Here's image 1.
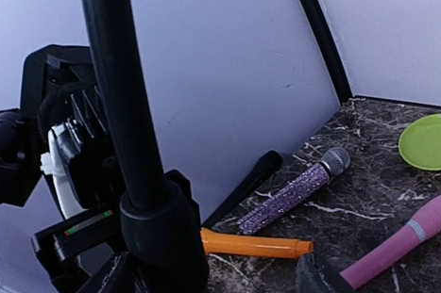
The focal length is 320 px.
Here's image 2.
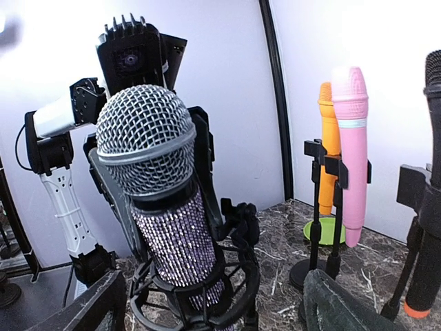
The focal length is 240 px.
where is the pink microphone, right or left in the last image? right
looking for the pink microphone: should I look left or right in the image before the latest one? right
